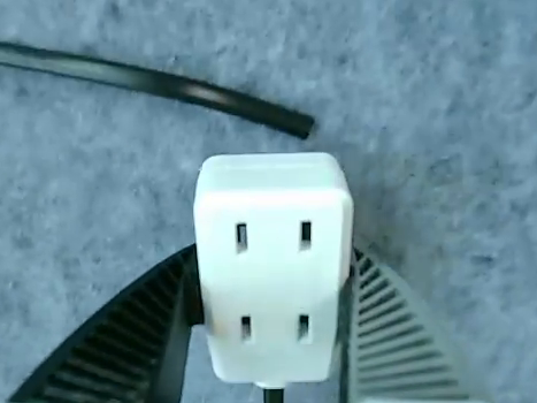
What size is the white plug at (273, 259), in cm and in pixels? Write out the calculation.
Real span ≈ 5.7 cm
Endpoints: (273, 154), (273, 387)
Span in the image = 387 - 154 = 233 px
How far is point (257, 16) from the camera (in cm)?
11.4
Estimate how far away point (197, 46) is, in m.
0.118
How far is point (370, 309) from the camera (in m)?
0.103
